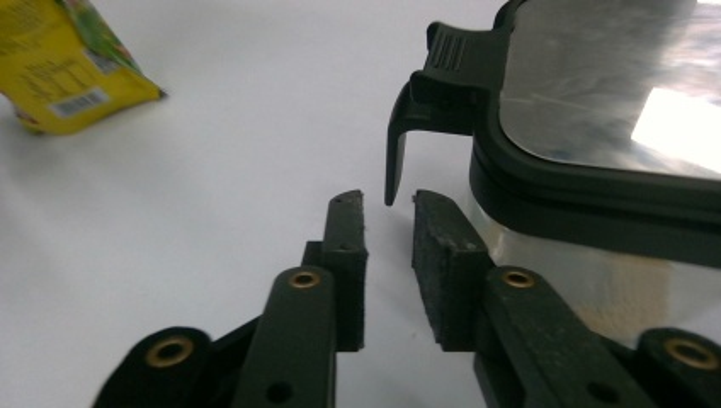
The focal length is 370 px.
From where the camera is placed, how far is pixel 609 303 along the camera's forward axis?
0.128 m

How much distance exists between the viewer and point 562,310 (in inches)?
2.42

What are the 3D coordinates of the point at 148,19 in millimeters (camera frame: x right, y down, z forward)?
(-182, -159, 317)

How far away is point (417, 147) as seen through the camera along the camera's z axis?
193mm

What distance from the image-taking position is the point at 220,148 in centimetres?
21.6

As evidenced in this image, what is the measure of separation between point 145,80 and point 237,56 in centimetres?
6.3

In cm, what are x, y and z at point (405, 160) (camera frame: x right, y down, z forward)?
(2.3, -2.2, 18.9)

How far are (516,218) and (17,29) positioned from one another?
0.263 meters

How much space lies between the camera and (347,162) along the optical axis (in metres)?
0.195

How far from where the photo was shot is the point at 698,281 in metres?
0.136

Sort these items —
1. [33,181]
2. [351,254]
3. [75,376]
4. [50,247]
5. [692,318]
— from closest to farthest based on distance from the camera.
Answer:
[351,254], [692,318], [75,376], [50,247], [33,181]

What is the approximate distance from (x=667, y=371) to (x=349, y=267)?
0.054 m

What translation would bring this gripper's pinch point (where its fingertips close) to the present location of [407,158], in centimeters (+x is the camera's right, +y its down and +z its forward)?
(1.5, -2.9, 7.7)

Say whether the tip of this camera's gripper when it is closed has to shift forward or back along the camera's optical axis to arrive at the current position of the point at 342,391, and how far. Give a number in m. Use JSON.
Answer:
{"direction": "forward", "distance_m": 0.023}

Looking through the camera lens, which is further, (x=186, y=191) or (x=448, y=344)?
(x=186, y=191)

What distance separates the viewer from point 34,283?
18.6 cm

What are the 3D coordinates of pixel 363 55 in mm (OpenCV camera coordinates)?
(2, -97, 242)

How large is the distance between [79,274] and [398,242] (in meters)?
0.160

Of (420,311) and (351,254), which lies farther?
(420,311)

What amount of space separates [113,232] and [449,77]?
19.1 centimetres

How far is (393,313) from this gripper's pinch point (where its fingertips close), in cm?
5.2

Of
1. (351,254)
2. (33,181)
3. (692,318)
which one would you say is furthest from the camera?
(33,181)

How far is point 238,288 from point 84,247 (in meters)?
0.096

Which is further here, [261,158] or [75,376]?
[261,158]

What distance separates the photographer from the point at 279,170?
19.9 centimetres

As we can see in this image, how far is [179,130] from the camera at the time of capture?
0.232m

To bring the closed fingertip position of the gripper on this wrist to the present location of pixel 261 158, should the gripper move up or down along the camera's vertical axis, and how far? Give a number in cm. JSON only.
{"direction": "up", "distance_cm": 3.1}
